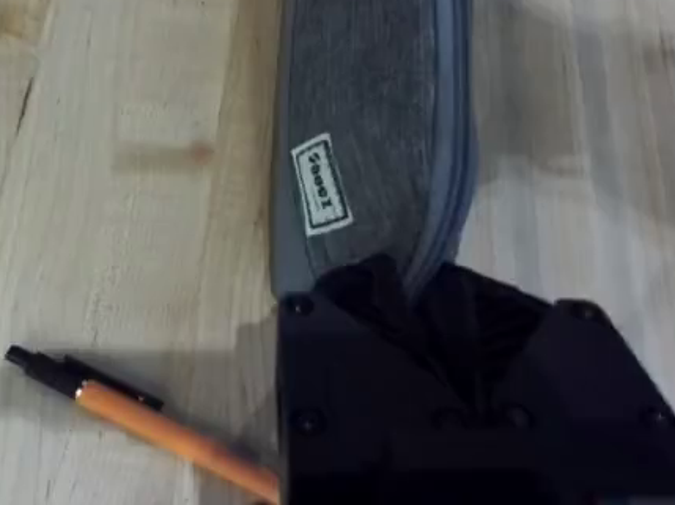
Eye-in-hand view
Whats the length of the small white sewn label
Report lengths in metres. A rough figure will do. Number only.

0.04

Estimate the camera's range to the small white sewn label. Report lengths in metres. A rough figure will do. Number only.

0.22

